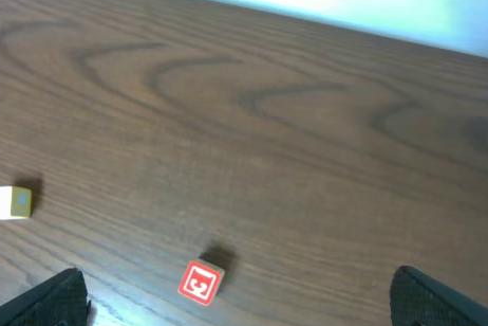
Taking the white block located at x=6, y=201 as the fixed target, in which direction, right or left, must the red block located at x=200, y=283 travel within the frame?
=> Left
Would the fingertips go beyond being level with the red block located at x=200, y=283 if the gripper moved 10 centimeters the way it points?
=> No
For reaching the red block located at x=200, y=283, does the white block located at x=6, y=201 go up or down in the picture?
=> Down
